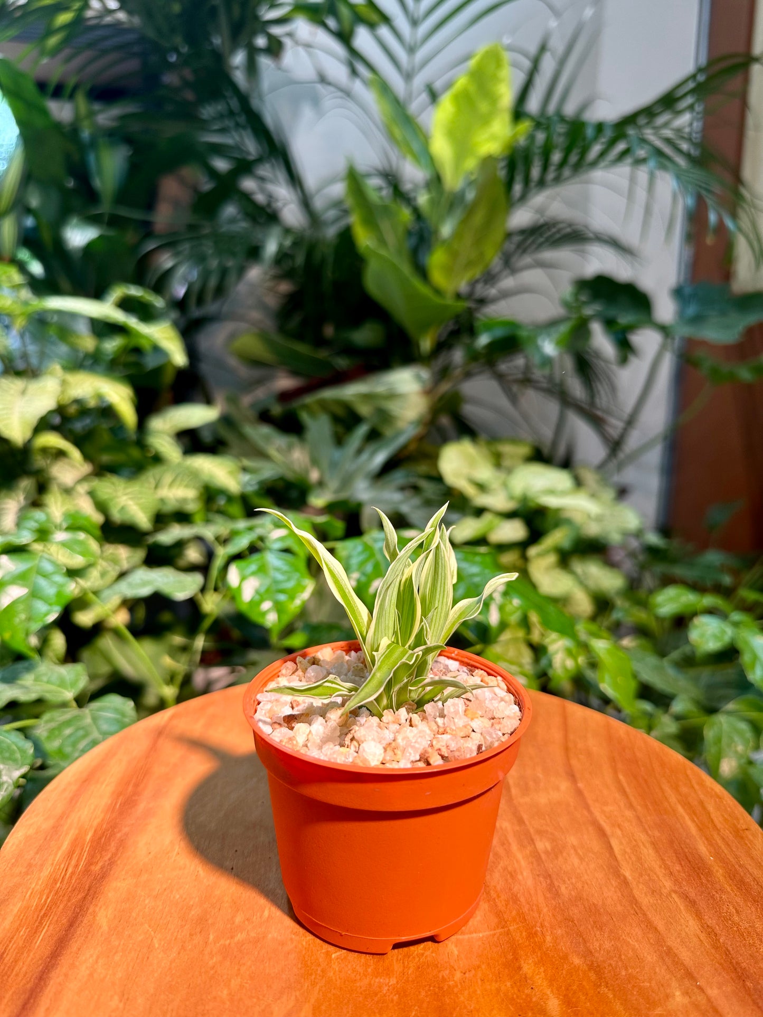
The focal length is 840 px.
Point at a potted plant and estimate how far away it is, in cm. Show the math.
Location: (388, 752)
Edges: (373, 951), (391, 524)
Span in pixels = sqrt((391 - 373)^2 + (951 - 524)^2) = 427 px
Real span ≈ 15.2 cm
Depth = focal length * real span / span in pixels = 840 * 15.2 / 427 = 29.9 cm
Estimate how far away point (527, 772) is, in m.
0.399
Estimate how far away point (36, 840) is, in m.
0.342
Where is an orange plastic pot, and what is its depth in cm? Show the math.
Location: (385, 832)
Edges: (281, 856), (498, 808)
Span in pixels = sqrt((498 - 281)^2 + (856 - 808)^2) = 222 px
Real span ≈ 7.6 cm
Depth = focal length * real span / span in pixels = 840 * 7.6 / 222 = 28.8 cm
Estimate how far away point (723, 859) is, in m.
0.336
